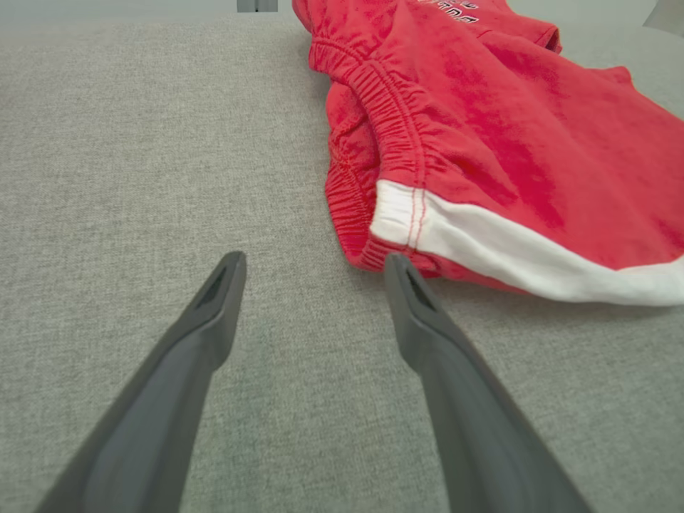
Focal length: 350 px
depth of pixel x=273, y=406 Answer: Looks like 0.120 m.
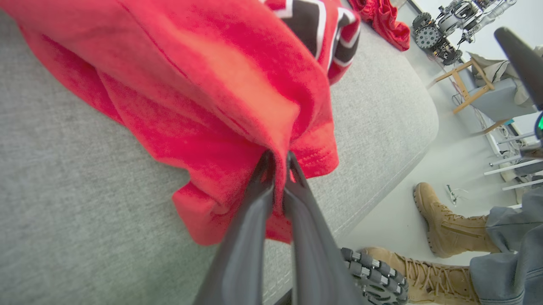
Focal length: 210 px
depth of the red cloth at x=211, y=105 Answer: Looks like 0.086 m.
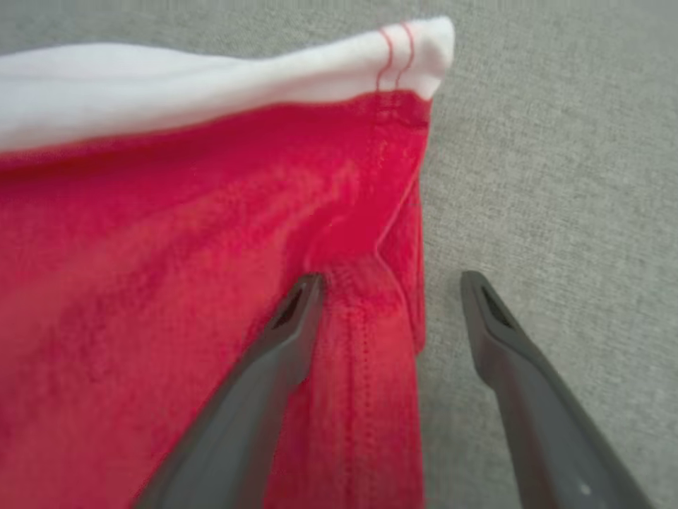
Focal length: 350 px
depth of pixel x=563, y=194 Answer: Looks like 0.106 m.
